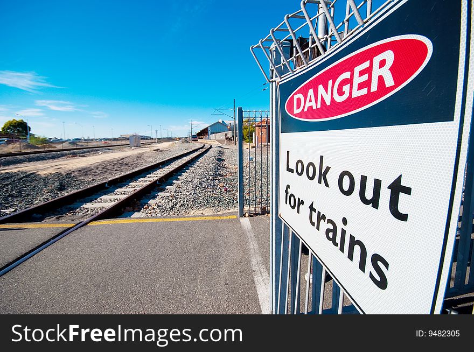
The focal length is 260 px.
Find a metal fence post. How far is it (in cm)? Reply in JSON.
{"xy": [240, 156], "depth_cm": 303.6}
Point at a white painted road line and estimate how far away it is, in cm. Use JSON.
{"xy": [257, 267], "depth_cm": 207.1}
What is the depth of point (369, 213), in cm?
95.8
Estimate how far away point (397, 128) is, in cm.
88.7
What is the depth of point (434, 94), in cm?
82.5
